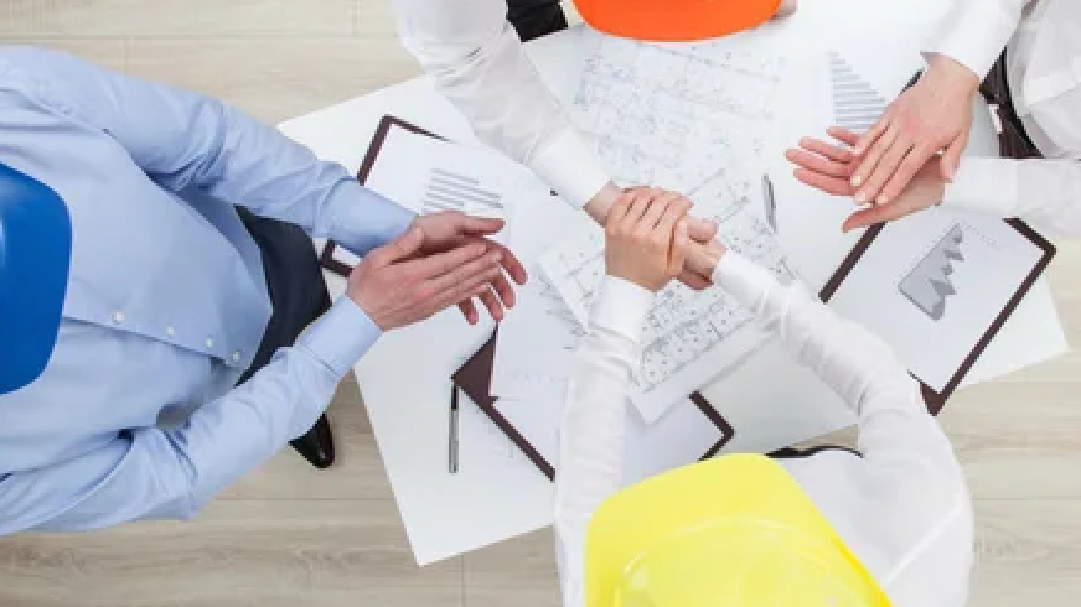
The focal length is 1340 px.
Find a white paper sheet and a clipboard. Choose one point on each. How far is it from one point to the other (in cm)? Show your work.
White paper sheet: at (683, 310), depth: about 151.2 cm
Clipboard: at (492, 410), depth: about 149.6 cm
Gap across the image: about 24.0 cm
Depth gap = 151.2 - 149.6 = 1.6 cm
Straight-line distance = sqrt(gap across the image^2 + depth gap^2) = sqrt(24.0^2 + 1.6^2) = 24.1 cm
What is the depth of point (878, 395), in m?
1.343
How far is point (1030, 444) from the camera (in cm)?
193.7
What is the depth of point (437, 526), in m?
1.483
